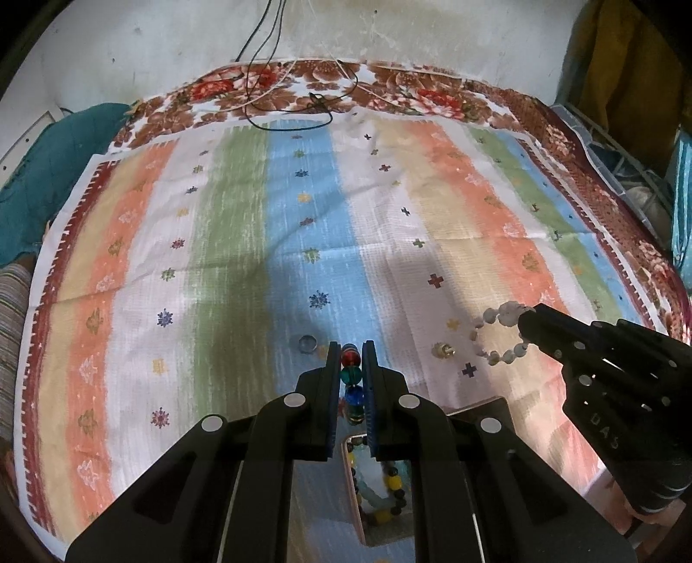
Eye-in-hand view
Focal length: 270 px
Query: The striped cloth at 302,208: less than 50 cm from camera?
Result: yes
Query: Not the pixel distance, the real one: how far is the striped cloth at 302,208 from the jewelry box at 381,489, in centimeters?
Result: 35.6 cm
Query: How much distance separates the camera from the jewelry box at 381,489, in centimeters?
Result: 18.9 cm
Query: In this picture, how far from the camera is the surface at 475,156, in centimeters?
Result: 51.3 cm
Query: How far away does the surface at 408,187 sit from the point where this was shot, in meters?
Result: 0.404 m
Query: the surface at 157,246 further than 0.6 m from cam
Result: no
